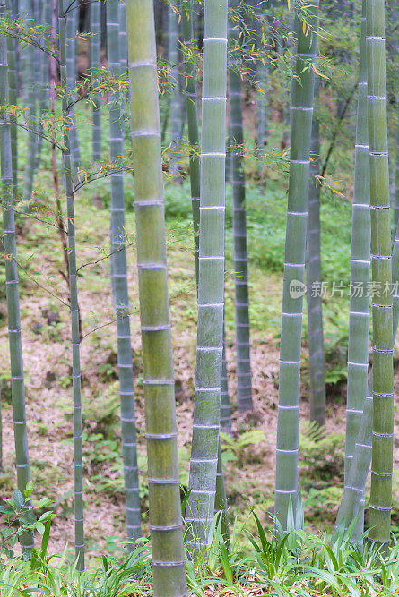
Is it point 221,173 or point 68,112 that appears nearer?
point 221,173

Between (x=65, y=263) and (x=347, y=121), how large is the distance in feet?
10.2

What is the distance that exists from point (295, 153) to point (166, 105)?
800 cm

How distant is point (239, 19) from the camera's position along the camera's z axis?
290 cm

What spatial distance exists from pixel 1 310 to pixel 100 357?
117 cm

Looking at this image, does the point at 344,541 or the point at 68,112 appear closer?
the point at 344,541

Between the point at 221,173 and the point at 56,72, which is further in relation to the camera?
the point at 56,72

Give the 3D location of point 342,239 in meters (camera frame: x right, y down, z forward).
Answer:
(1.81, -0.75, 8.31)

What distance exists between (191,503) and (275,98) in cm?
510

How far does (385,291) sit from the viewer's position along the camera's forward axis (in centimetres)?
231

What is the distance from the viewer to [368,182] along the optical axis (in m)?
2.91

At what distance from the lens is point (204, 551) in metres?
2.32

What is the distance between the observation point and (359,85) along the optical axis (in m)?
2.91

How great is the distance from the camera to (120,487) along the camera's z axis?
16.8 feet

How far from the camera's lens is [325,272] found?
7377mm

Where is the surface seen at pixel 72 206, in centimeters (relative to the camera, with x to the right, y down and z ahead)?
(-60, -43, 306)

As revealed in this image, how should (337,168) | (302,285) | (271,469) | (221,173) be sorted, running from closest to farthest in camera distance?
1. (221,173)
2. (302,285)
3. (271,469)
4. (337,168)

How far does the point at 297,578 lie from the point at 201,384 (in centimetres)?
74

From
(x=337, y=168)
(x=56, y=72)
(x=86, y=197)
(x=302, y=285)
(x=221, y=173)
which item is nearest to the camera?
(x=221, y=173)

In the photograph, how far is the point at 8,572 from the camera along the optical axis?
7.16 feet

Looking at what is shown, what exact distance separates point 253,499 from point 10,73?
3.77m

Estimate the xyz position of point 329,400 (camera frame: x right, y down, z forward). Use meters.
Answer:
(1.22, 0.96, 6.16)

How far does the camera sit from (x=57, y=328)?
6477mm
